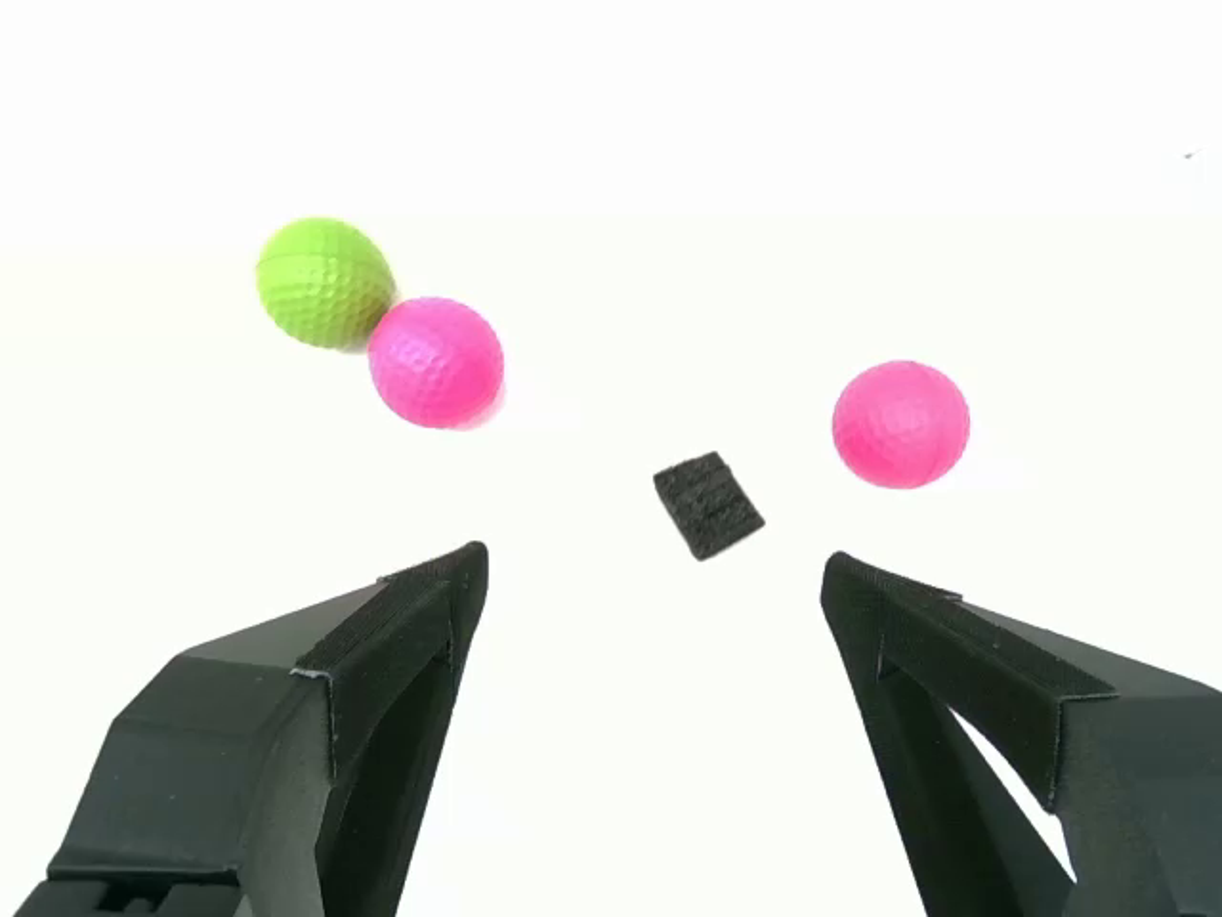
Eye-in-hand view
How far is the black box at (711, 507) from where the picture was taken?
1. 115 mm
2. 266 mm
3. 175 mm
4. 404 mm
2.
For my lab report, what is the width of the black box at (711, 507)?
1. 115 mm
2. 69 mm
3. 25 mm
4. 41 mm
3.
